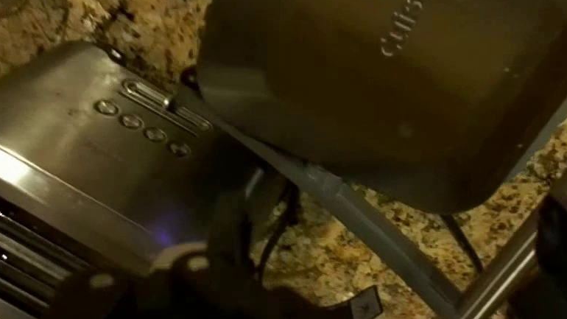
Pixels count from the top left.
### Tell me the distance between the camera and the surface at <149, 131>.
A: 18 inches B: 38 inches
A

### What's nearer the camera in this picture, the surface at <34, 195> or the surface at <286, 1>?
A: the surface at <286, 1> B: the surface at <34, 195>
A

### Is the surface at <491, 116> nearer the camera than the surface at <308, 162>, or is it the reverse?
A: the surface at <491, 116> B: the surface at <308, 162>
A

### Camera distance of the surface at <483, 74>?
A: 12 inches B: 26 inches
A

